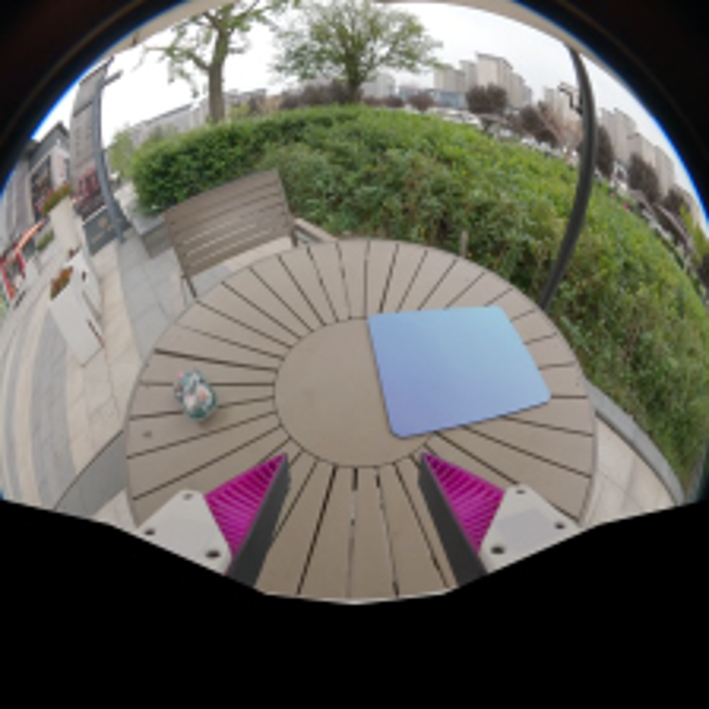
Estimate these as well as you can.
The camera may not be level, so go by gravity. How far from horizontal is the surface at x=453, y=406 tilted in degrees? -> approximately 2 degrees
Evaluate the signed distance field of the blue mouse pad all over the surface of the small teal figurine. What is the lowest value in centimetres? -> approximately 23.0 cm
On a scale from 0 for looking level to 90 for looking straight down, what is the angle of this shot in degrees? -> approximately 51 degrees
